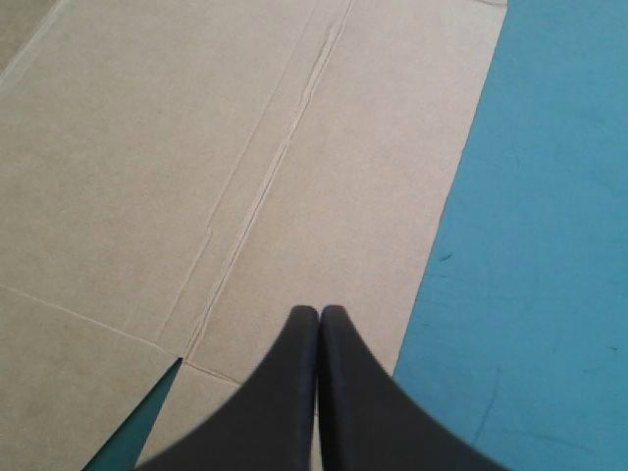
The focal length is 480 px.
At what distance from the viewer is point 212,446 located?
64 mm

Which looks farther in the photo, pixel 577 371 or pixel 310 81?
pixel 310 81

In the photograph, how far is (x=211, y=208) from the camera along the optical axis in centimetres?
27.0

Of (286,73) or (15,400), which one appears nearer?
(15,400)

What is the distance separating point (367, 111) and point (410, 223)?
7.6cm

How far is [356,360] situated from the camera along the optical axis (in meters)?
0.091

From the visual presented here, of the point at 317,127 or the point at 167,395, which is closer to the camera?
the point at 167,395

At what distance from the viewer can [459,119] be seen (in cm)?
28.8

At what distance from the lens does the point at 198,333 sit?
24.3 cm

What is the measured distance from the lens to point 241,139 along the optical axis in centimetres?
28.7

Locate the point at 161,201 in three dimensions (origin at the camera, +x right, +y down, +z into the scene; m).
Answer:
(-0.085, -0.006, 0.272)

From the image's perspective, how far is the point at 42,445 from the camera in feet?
0.735

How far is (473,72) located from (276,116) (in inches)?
4.92

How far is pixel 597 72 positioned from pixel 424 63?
104 mm

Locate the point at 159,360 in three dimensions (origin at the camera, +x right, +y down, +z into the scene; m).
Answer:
(-0.075, 0.072, 0.238)

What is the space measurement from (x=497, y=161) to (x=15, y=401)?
0.911 feet

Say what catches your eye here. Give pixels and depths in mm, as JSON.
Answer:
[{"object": "teal-green cover", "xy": [549, 255], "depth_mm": 255}, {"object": "flat brown box", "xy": [176, 147], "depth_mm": 286}]

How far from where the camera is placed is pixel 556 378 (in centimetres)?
23.2
